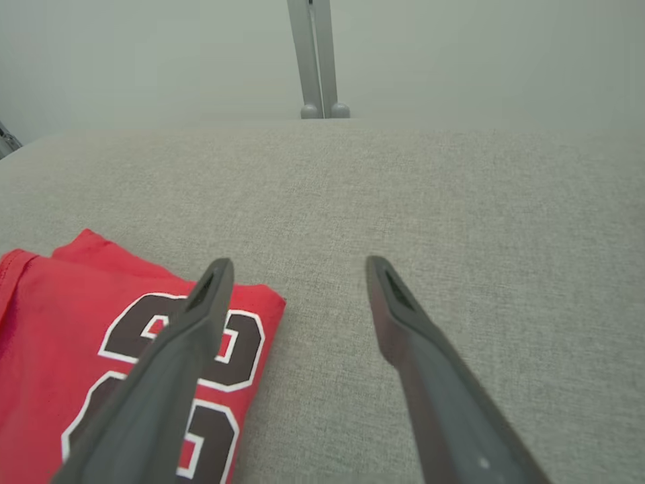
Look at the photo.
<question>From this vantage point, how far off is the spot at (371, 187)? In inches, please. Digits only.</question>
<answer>11.3</answer>
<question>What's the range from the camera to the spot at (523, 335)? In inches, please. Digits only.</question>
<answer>7.5</answer>
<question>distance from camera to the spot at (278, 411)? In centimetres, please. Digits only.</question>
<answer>17.5</answer>
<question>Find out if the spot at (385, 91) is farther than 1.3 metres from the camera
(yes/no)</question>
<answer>No</answer>
